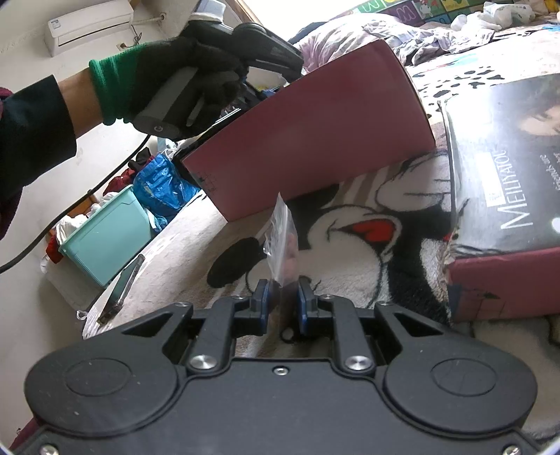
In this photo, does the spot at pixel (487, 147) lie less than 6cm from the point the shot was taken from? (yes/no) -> No.
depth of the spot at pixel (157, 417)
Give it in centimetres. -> Approximately 3.6cm.
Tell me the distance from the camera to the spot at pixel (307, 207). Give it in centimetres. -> Approximately 24.1cm.
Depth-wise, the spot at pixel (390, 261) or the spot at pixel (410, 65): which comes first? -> The spot at pixel (390, 261).
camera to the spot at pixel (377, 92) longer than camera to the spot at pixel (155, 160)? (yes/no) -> No.
